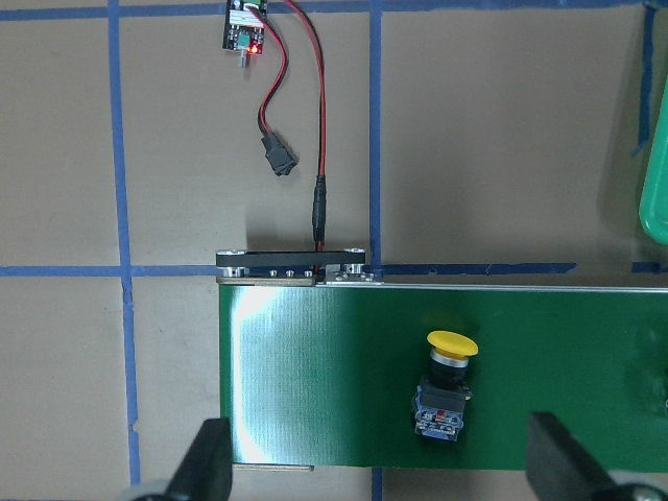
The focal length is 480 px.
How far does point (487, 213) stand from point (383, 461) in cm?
23.6

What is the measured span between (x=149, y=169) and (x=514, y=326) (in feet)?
1.15

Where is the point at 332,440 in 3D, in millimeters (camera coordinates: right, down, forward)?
(-4, 154, 395)

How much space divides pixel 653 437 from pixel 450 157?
0.937 feet

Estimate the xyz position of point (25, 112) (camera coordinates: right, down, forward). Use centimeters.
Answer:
(-29.1, -13.1, 45.1)

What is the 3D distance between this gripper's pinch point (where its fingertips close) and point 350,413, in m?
0.24

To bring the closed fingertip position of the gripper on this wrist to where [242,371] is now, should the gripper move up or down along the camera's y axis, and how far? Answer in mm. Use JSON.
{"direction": "down", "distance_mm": 39}

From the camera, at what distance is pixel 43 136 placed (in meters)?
0.45

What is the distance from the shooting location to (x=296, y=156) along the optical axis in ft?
1.47

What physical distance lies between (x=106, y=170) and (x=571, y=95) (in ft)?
1.42

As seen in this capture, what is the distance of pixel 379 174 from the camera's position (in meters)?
0.45

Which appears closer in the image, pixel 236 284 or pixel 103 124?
pixel 236 284

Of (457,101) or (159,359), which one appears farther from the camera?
(159,359)

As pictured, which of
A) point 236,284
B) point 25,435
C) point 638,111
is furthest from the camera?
point 25,435

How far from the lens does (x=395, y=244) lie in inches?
17.75

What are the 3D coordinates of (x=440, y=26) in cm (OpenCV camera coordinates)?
(9.3, -20.2, 43.3)

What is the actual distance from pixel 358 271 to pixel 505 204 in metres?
0.15

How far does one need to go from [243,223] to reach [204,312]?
0.307 feet

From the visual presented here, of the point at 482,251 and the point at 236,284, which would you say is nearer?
the point at 236,284

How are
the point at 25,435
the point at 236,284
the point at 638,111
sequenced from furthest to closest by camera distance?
the point at 25,435, the point at 638,111, the point at 236,284

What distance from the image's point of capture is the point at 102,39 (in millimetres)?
443

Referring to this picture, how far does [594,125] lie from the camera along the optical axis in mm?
436

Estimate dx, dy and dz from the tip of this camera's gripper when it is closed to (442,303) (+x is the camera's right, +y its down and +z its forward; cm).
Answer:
(7.1, -1.7, 22.3)

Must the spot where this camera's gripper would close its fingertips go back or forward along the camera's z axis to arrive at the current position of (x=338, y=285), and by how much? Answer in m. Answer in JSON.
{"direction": "forward", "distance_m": 0.227}

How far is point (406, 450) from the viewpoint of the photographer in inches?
15.46

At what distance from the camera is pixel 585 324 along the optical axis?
1.248ft

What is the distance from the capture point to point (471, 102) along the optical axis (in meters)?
0.44
